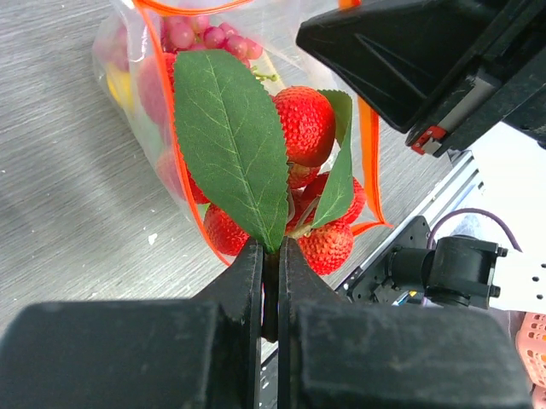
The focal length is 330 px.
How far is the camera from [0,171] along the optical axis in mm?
267

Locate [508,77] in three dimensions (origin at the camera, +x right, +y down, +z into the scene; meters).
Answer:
(0.089, -0.049, 0.126)

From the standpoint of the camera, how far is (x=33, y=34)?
0.928 ft

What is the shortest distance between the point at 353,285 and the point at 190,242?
0.780 feet

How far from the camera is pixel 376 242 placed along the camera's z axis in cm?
49.8

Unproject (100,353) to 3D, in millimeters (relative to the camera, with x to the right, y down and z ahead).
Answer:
(-16, 14, 31)

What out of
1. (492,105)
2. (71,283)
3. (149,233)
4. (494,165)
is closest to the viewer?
(492,105)

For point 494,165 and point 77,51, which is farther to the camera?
point 494,165

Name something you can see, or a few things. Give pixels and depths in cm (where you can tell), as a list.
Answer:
- strawberries (304, 123): 15.3 cm
- yellow lemon (119, 85)

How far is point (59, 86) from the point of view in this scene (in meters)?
0.29

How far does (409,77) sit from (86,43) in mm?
292

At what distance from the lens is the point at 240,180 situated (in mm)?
121

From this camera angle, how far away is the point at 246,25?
395mm

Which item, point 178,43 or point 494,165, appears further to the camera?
point 494,165

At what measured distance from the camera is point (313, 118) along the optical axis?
154mm

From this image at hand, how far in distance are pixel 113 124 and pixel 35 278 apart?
15.0 centimetres

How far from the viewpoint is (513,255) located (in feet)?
1.22

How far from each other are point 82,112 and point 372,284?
16.14 inches
